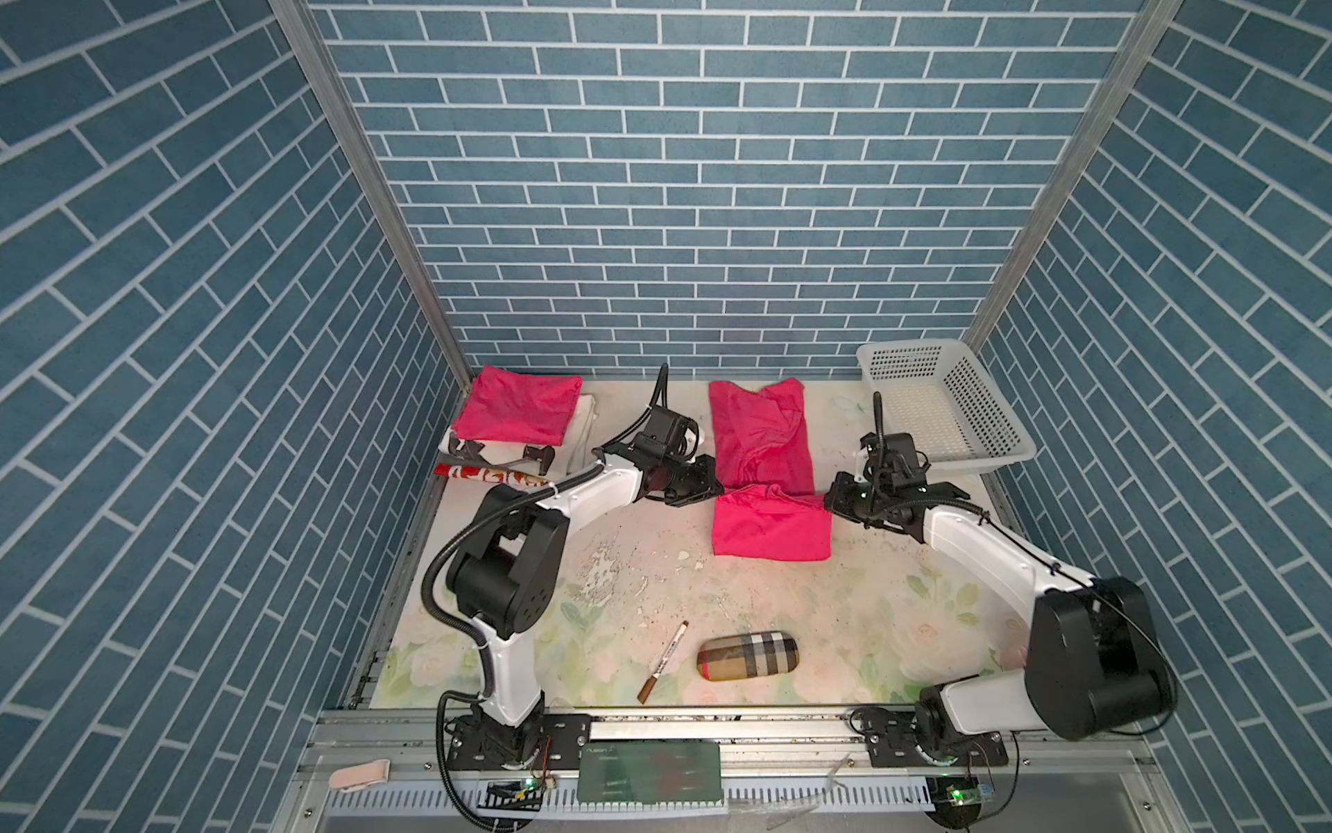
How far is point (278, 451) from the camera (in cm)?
69.3
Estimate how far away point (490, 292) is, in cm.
108.0
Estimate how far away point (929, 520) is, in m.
0.620
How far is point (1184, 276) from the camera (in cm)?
68.7
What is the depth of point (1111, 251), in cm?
80.2
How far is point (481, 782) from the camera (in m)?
0.726
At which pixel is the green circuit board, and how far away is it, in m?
(619, 772), 0.711 m
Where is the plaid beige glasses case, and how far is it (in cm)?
(757, 654), 80.0 cm
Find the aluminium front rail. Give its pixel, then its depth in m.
(349, 770), 0.702 m
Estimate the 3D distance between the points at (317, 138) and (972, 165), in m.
1.065
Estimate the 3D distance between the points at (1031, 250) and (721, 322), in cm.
62.0
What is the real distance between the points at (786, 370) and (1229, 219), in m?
0.769
